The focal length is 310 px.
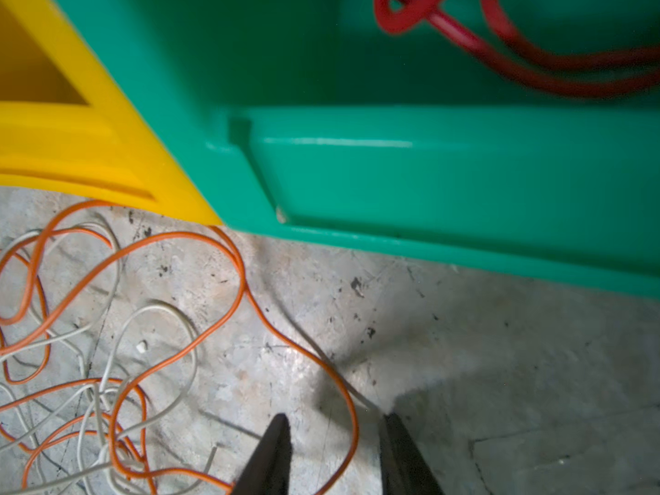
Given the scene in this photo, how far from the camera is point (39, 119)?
7.3cm

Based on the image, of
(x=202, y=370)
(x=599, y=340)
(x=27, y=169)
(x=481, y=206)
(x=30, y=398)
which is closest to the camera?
(x=481, y=206)

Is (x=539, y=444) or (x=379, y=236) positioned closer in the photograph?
(x=379, y=236)

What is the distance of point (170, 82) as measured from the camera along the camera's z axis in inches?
1.61

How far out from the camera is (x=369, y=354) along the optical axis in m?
0.095

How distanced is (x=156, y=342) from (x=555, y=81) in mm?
154

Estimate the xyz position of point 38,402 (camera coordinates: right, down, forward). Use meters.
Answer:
(-0.163, 0.081, 0.173)

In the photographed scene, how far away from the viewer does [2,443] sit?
0.639ft

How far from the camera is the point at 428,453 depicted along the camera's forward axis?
3.59 inches

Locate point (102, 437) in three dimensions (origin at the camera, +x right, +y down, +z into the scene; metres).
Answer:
(-0.107, 0.084, 0.146)

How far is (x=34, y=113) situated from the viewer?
73 millimetres

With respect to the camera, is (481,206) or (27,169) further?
(27,169)

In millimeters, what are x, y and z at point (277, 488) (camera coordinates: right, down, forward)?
(-15, 63, 85)

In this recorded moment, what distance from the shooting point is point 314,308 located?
10.1 centimetres

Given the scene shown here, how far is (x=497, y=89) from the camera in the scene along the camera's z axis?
0.229ft

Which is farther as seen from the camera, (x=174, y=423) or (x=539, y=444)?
(x=174, y=423)

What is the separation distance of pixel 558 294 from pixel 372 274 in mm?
46

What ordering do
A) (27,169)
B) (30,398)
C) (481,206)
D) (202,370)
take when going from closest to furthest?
(481,206) < (27,169) < (202,370) < (30,398)

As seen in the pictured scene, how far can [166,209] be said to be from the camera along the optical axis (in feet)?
0.251

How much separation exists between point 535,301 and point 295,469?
0.095 metres

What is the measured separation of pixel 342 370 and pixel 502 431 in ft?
0.153

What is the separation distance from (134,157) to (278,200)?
31 millimetres

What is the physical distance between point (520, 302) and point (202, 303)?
0.106 m
